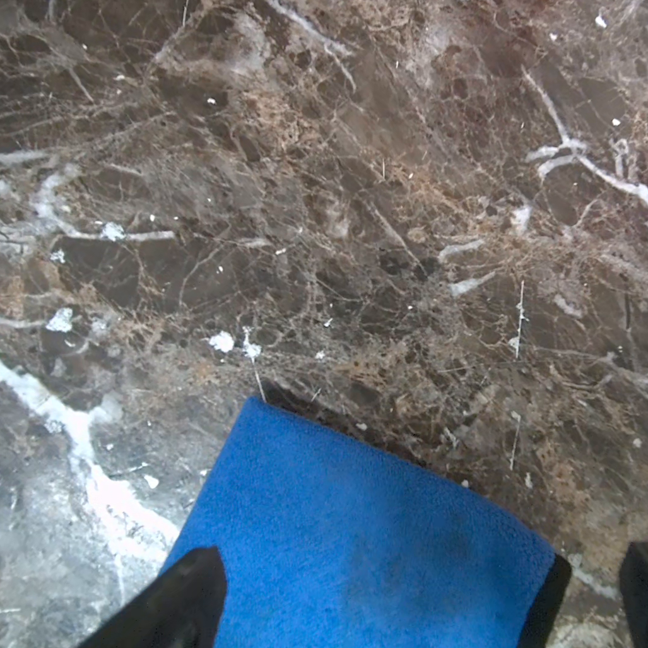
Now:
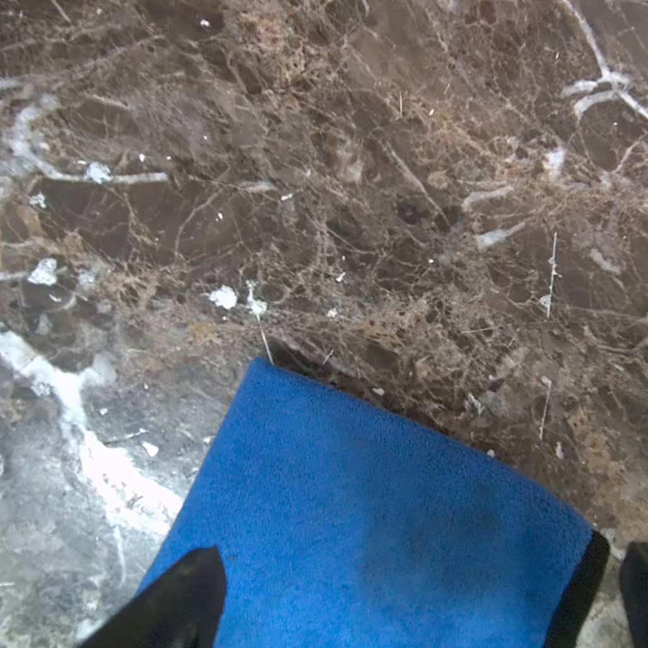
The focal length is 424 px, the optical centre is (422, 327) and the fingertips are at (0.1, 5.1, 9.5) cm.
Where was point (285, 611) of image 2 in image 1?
[272, 633]
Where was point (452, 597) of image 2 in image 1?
[427, 619]
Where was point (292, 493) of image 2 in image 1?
[281, 522]
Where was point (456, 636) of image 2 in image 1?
out of view
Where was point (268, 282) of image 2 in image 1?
[262, 328]
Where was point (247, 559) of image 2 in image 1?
[237, 584]
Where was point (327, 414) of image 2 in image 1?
[314, 448]
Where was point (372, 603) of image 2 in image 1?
[353, 626]
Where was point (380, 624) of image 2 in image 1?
[360, 645]
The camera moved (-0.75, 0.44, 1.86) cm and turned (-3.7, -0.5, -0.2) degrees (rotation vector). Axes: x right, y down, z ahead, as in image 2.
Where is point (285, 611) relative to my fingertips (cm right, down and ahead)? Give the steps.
Same point in image 1: (272, 633)
Lens distortion: small, but non-square pixels can throw off triangulation
Depth ≈ 14.6 cm
Right of the camera ≈ -4.7 cm
Down from the camera ≈ 9.1 cm
From the fingertips = (right, down, depth) − fingertips = (-4.7, 9.1, 14.6) − (0.1, 5.1, 9.5) = (-4.8, 4.0, 5.1) cm
If I closed now, would that point be between the fingertips? no
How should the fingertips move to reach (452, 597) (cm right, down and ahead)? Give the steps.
Same point in image 1: (427, 619)
Lens distortion: small
With the camera's turn undone = (427, 619) rotated by (3.7, 0.5, 0.2) degrees = (429, 580)
Parallax in x = 429 − 452 = -23 px
Pixels from centre = 429 − 422 = 7 px
Depth = (focal length × move right − pixels from centre × move ahead) ÷ parallax = (424 × (-0.75) − 7 × 1.86) ÷ (-23) = (-318 − 13.02) ÷ (-23) = -331.02 ÷ (-23) = 14.4 cm
Right of the camera ≈ 1.0 cm
Down from the camera ≈ 8.5 cm
From the fingertips = (right, down, depth) − fingertips = (1.0, 8.5, 14.4) − (0.1, 5.1, 9.5) = (0.9, 3.4, 4.9) cm
If I closed now, would that point be between the fingertips? no
